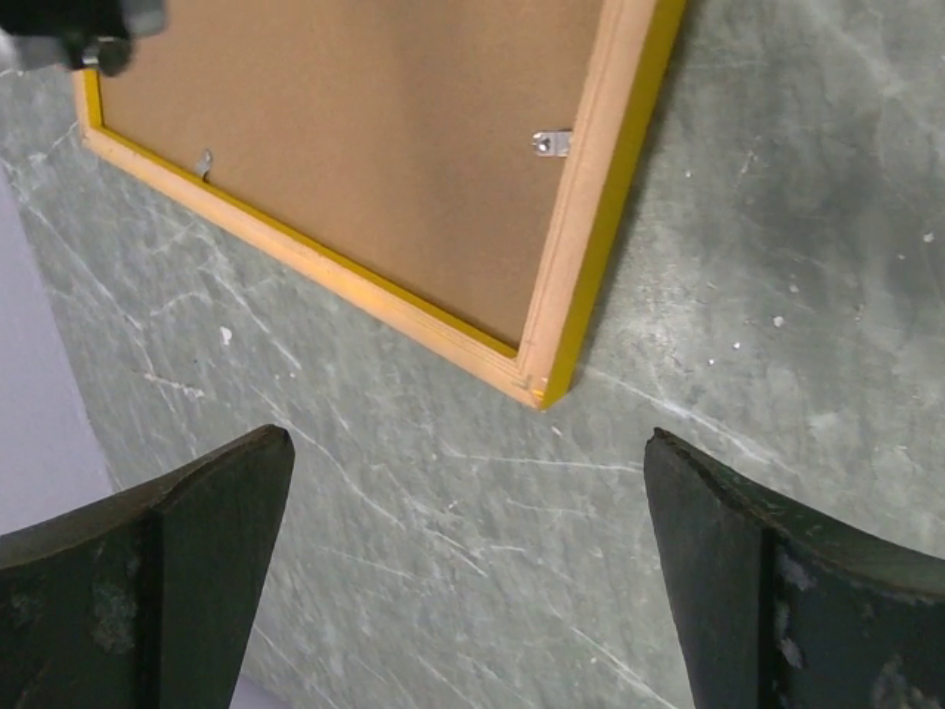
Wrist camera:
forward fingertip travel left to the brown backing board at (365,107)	155 mm
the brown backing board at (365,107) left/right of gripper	Left
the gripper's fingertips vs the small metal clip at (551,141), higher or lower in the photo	Lower
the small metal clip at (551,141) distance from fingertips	109 mm
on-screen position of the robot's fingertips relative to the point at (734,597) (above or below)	Above
